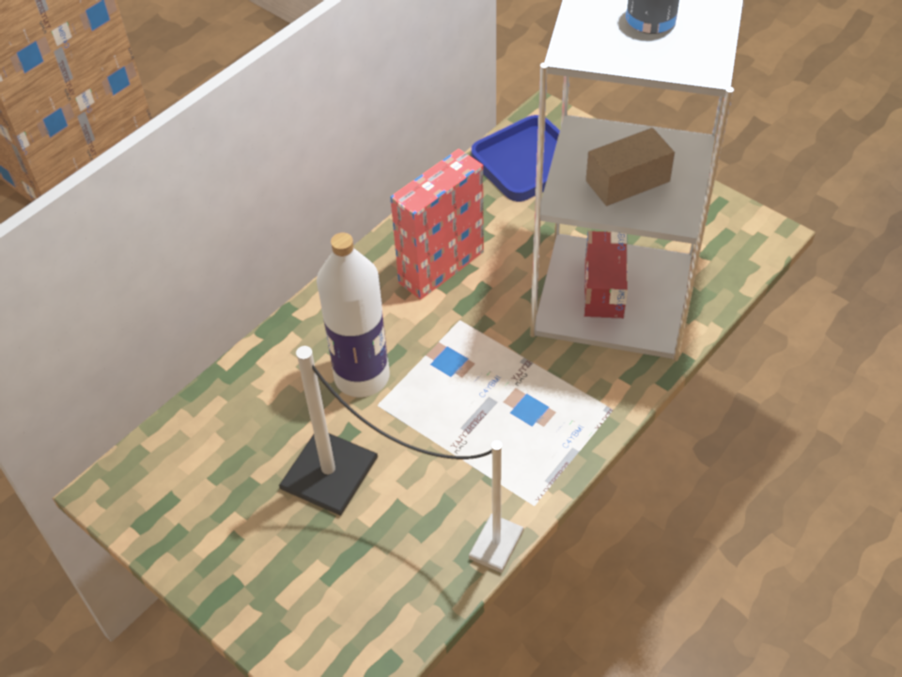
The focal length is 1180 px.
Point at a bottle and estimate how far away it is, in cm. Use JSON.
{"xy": [353, 320], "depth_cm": 169.3}
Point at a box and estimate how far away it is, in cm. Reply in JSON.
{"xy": [439, 223], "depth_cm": 186.5}
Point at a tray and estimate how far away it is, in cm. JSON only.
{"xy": [516, 157], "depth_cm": 215.9}
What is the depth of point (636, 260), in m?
1.98
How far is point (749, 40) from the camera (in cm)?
339.8
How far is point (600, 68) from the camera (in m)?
1.47
